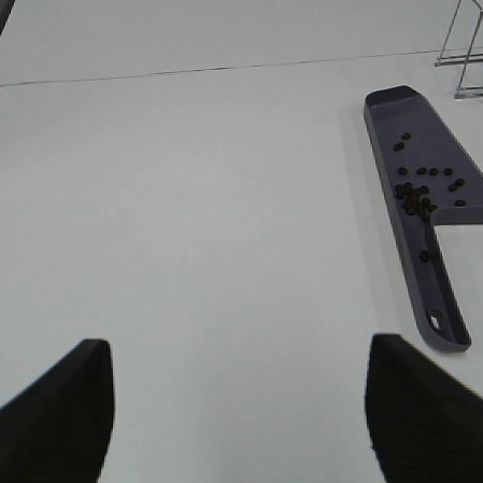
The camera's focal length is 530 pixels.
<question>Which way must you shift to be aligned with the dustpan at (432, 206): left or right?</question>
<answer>Going by the photo, right.</answer>
